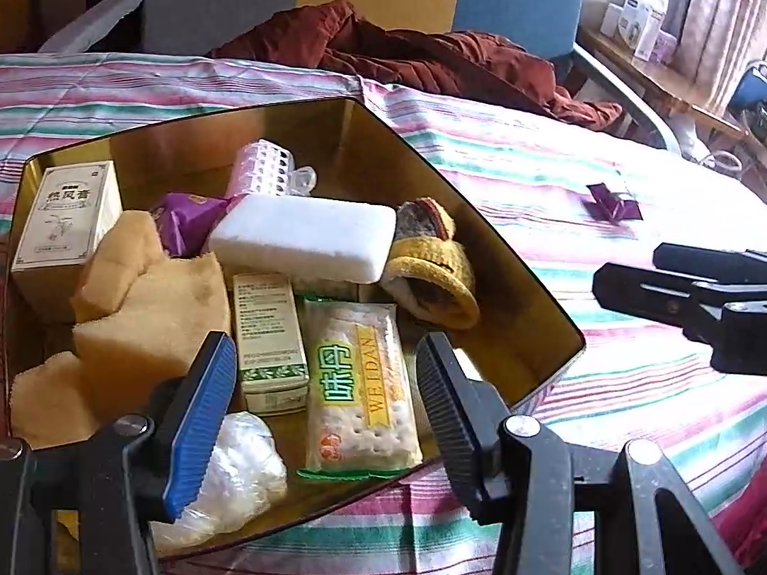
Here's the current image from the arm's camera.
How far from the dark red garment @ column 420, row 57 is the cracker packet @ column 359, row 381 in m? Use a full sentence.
As the crow flies, the cracker packet @ column 359, row 381 to the dark red garment @ column 420, row 57 is 0.572 metres.
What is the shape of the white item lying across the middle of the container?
A rounded rectangular block
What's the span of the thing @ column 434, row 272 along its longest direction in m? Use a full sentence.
The real-world length of the thing @ column 434, row 272 comes to approximately 0.082 metres.
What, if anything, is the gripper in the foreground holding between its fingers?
Nothing
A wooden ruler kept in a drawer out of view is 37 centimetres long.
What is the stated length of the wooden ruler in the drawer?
37 centimetres
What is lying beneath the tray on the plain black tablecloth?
The tablecloth is not plain black; it is striped in several colours, including white, pink and green.
